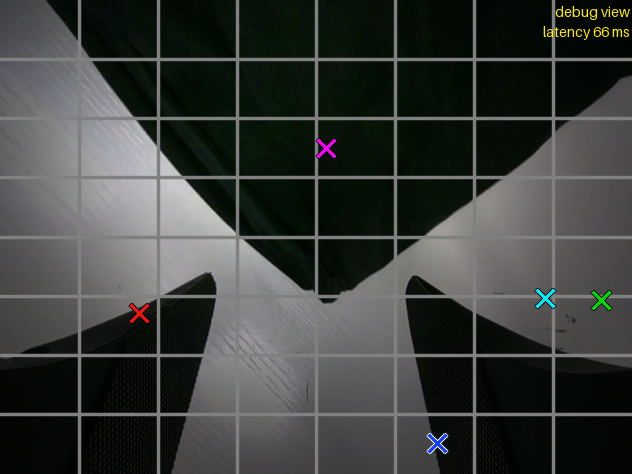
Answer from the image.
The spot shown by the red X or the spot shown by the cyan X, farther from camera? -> The spot shown by the cyan X.
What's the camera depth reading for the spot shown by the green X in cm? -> 25.5 centimeters.
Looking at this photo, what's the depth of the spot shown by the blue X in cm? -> 10.7 centimeters.
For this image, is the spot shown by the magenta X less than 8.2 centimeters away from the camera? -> No.
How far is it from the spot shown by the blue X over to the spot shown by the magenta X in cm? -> 12.2 centimeters.
